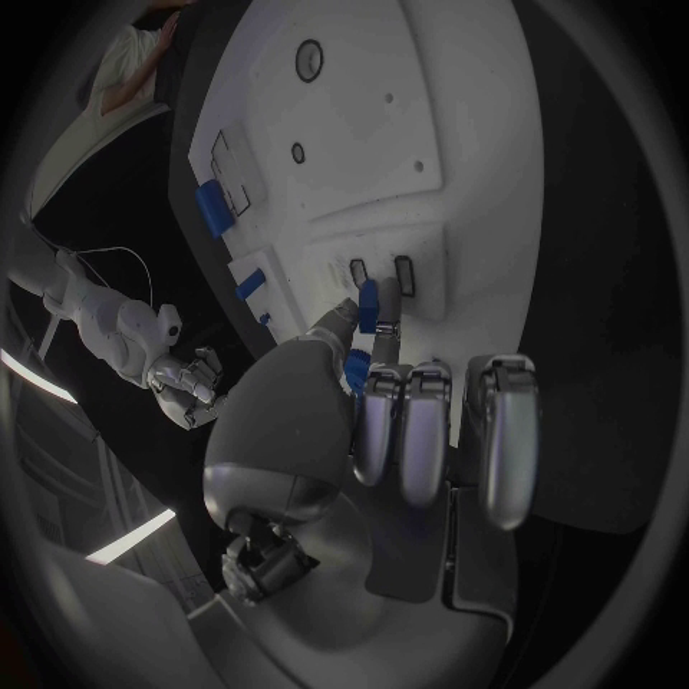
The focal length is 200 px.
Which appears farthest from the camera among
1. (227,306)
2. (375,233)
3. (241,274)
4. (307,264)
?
(227,306)

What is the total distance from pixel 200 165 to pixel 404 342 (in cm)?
33.6

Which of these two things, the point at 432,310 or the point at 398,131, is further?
the point at 432,310

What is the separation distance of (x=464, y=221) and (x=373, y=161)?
54mm

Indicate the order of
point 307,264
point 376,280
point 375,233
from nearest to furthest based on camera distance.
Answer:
1. point 375,233
2. point 376,280
3. point 307,264

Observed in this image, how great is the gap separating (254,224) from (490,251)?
0.759ft

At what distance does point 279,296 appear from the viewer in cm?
23.5

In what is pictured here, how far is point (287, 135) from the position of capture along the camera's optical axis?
0.10m

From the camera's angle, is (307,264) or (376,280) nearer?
(376,280)

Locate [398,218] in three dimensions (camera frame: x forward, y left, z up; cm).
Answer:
(10.7, -3.0, 6.1)

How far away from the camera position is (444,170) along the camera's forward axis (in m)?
0.08

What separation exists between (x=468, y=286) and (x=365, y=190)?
7.6cm

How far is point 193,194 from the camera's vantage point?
0.888 feet

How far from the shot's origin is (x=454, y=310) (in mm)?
118

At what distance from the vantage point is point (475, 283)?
3.89 inches

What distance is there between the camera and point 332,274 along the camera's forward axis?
16.1cm

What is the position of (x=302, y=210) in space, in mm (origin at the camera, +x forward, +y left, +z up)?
(138, 36, 85)

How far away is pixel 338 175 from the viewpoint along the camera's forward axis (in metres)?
0.10

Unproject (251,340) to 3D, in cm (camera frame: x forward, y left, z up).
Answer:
(55.5, 29.0, 1.1)

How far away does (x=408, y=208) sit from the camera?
0.10 meters

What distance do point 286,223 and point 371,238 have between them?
9.7 cm

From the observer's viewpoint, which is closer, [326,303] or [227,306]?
[326,303]

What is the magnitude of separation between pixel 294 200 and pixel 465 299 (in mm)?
137
